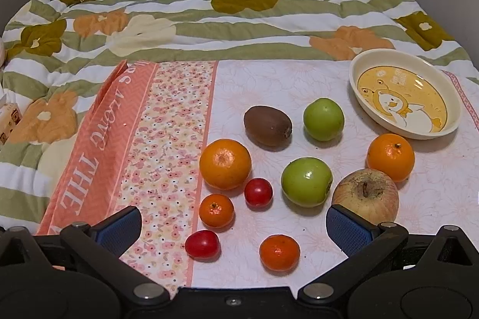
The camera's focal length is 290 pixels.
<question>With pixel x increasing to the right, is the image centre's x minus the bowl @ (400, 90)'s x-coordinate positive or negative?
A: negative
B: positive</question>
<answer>A</answer>
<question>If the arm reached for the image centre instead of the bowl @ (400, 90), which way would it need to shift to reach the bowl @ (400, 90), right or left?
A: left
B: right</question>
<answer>B</answer>
